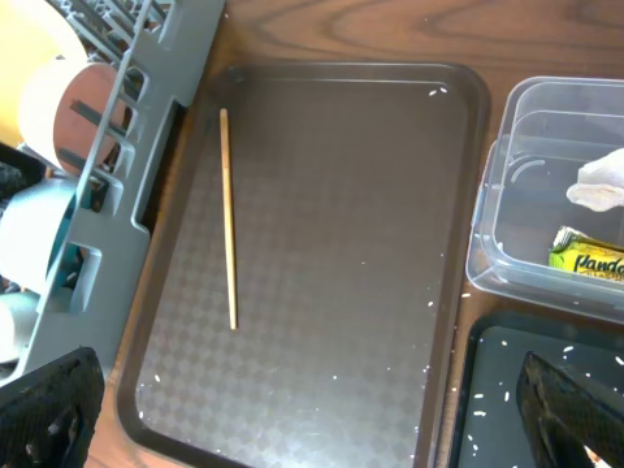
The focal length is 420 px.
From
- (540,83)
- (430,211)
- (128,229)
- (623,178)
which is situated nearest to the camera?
(540,83)

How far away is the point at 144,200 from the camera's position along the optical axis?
1.469ft

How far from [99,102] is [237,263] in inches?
8.46

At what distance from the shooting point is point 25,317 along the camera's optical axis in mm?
365

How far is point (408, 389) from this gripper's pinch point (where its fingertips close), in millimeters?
279

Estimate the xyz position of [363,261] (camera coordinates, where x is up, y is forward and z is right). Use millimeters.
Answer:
(-25, 383, 46)

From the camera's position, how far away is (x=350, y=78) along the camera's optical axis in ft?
1.42

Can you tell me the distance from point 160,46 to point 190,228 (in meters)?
0.19

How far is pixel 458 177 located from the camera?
378 mm

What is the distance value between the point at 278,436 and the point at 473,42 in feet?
1.34

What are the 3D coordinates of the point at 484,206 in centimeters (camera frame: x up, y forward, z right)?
(2.0, 30.5, 12.4)

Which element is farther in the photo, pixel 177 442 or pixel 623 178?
pixel 177 442

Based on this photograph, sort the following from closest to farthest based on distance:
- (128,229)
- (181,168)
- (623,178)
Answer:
(623,178)
(128,229)
(181,168)

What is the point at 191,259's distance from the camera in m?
0.44

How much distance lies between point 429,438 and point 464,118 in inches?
10.90

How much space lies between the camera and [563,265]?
0.33 metres

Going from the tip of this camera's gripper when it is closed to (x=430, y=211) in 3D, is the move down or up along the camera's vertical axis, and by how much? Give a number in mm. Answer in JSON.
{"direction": "up", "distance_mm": 55}

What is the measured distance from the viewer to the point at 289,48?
1.540 ft

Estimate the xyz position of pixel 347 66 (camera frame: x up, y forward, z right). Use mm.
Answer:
(172, 433, 37)

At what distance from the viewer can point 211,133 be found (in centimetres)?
46.8

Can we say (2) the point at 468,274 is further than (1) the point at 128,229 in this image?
No

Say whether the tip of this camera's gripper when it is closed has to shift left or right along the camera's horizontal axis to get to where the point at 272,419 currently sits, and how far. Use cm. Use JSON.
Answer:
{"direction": "left", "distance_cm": 3.3}

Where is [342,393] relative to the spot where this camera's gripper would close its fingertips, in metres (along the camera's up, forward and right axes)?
(-0.101, 0.265, 0.028)

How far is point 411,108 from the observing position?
1.338ft

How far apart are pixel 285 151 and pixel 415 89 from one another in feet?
0.47

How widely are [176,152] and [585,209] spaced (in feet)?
1.32

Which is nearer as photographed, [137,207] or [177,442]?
[177,442]
